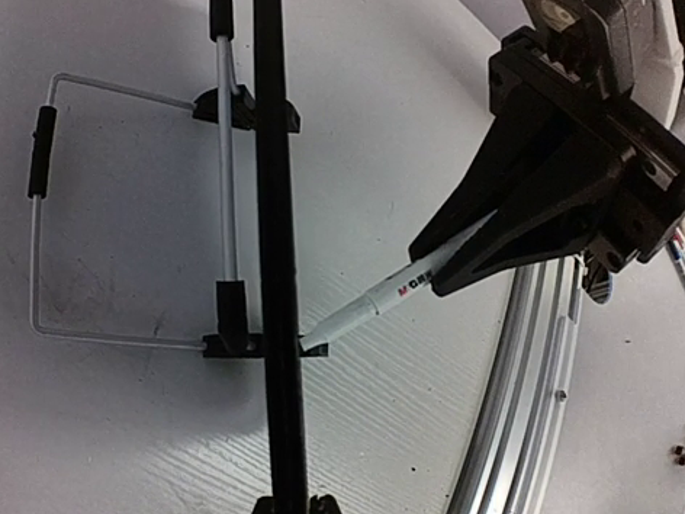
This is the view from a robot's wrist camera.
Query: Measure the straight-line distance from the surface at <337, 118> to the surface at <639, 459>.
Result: 53 cm.
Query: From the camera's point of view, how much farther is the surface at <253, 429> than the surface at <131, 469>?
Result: 5 cm.
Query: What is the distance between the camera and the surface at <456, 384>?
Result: 37 cm.
